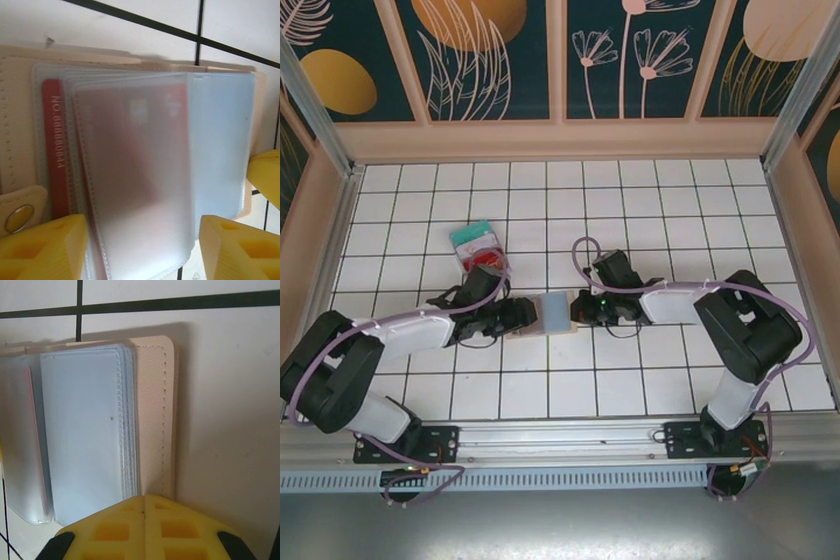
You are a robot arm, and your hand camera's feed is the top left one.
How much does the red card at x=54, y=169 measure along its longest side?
Roughly 5.1 centimeters.
